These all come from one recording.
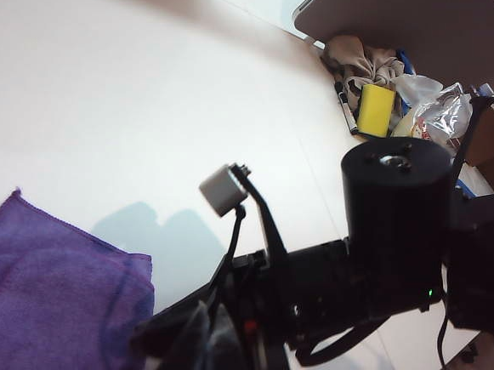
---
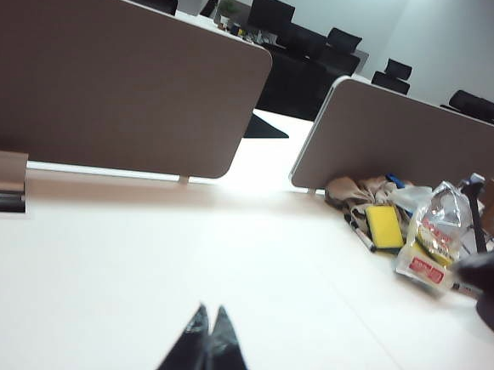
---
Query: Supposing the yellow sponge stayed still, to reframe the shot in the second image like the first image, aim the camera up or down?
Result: Down
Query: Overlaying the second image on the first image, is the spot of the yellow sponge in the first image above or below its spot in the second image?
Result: Above
